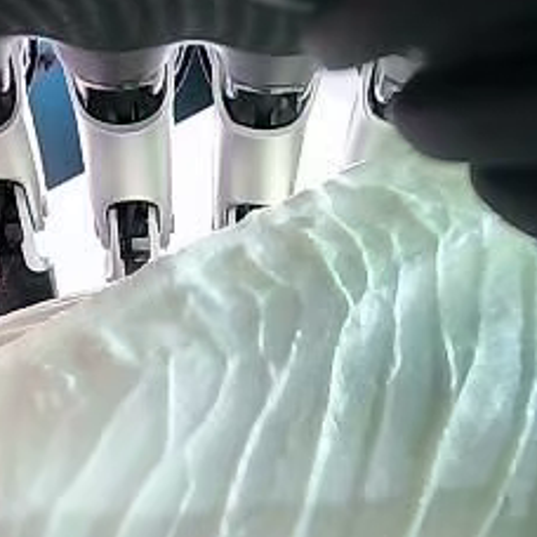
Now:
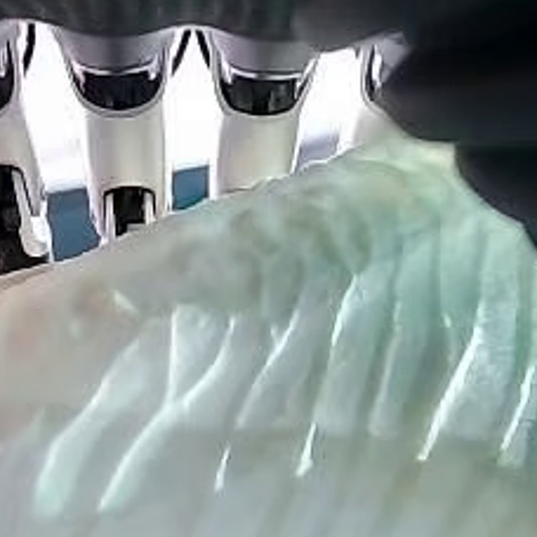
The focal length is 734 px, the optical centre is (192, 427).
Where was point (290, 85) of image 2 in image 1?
on the gripper
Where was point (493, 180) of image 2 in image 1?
on the gripper
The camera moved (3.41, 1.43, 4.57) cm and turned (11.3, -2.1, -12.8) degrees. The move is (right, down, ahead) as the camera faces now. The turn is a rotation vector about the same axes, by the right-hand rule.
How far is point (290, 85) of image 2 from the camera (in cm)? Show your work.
Match in image 1: it moves with the camera, so can't triangulate
Estimated depth ≈ 11.8 cm
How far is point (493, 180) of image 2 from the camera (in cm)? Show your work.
Match in image 1: it moves with the camera, so can't triangulate
Estimated depth ≈ 6.6 cm
